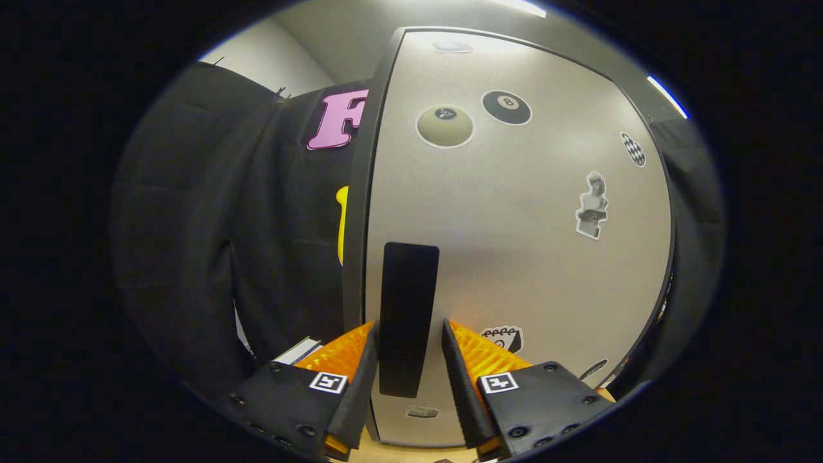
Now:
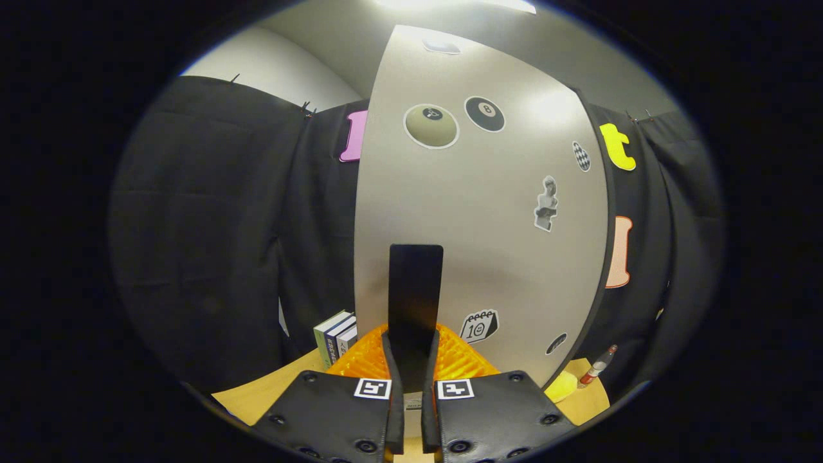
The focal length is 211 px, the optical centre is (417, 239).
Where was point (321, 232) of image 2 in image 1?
[279, 234]
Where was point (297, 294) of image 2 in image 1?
[255, 306]
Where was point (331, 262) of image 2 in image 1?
[290, 270]
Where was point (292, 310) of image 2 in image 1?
[251, 326]
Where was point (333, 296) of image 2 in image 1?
[296, 312]
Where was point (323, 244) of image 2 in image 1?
[281, 248]
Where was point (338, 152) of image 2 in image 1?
[307, 138]
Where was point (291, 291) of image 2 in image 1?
[248, 302]
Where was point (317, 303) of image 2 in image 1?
[279, 319]
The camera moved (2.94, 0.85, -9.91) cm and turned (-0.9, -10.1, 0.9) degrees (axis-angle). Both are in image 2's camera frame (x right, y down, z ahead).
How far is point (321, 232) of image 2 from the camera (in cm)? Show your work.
Match in image 1: (279, 234)
Lens distortion: too large to triangulate
Estimated depth ≈ 71.1 cm
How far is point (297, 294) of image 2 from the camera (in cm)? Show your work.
Match in image 1: (255, 306)
Lens distortion: too large to triangulate
Estimated depth ≈ 72.8 cm
